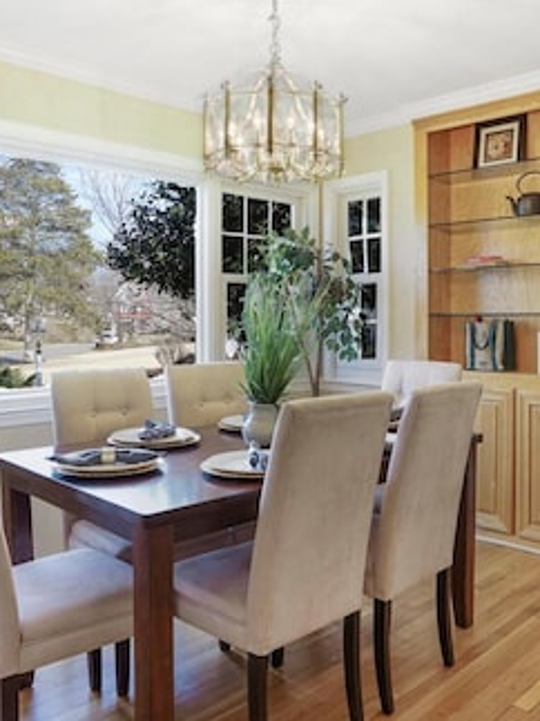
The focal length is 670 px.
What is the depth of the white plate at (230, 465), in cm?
206.7
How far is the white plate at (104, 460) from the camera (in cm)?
207.2
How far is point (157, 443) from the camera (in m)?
2.484
